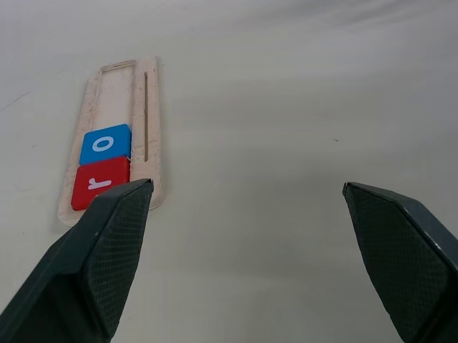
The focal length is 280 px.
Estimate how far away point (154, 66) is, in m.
0.28
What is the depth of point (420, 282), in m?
0.06
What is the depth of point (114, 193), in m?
0.08
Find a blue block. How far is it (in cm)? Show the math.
Location: (107, 143)
Endpoints: (81, 148), (130, 140)
Size in pixels = √((130 − 81)² + (148 − 140)²) = 50 px
Actual size ≈ 3.6 cm
Depth = focal length × actual size / size in pixels = 280 × 3.6 / 50 = 20.2 cm
